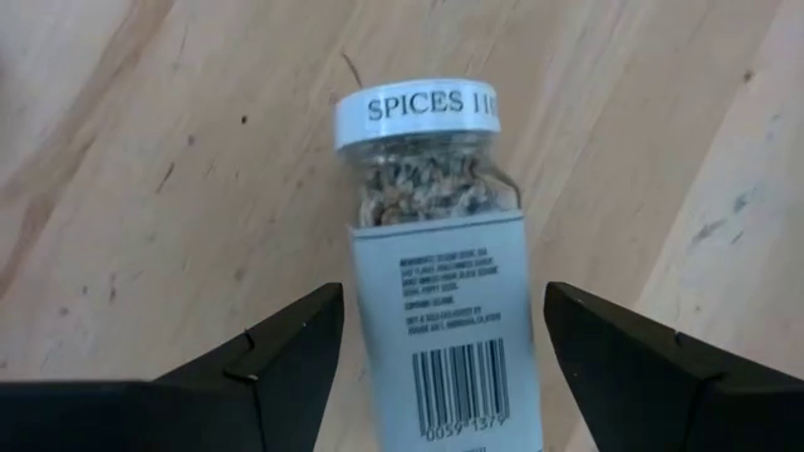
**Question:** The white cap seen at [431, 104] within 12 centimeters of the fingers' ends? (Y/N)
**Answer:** Y

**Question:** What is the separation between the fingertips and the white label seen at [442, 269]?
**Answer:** Roughly 0.022 meters.

